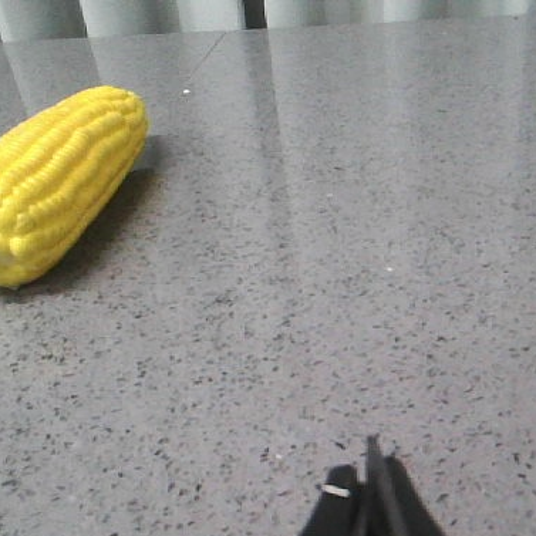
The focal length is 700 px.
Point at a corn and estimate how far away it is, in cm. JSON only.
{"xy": [9, 212], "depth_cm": 25.9}
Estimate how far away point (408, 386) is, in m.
0.220
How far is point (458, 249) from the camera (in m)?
0.292
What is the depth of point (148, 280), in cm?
28.6
